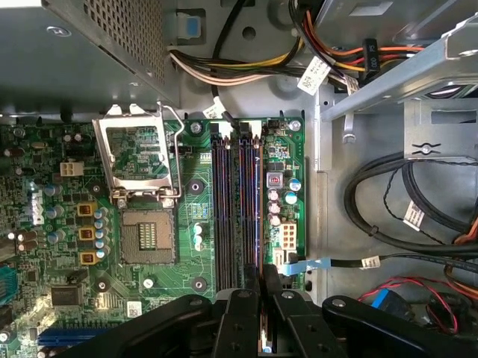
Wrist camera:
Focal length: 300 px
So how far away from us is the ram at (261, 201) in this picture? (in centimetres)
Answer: 20.8 cm
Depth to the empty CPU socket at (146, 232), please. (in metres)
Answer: 0.222 m
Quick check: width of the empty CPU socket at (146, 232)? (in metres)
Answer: 0.040 m
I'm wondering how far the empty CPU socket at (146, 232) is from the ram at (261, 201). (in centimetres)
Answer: 9.0 cm
